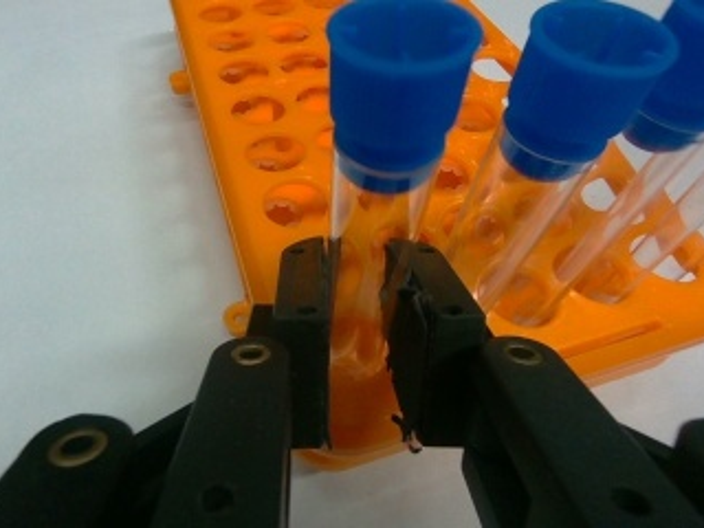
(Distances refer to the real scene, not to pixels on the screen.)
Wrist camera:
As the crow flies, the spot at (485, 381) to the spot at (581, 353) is 59mm.
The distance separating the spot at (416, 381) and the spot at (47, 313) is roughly 143mm.
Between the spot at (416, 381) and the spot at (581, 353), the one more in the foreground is the spot at (416, 381).
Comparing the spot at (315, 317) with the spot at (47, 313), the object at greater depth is the spot at (47, 313).
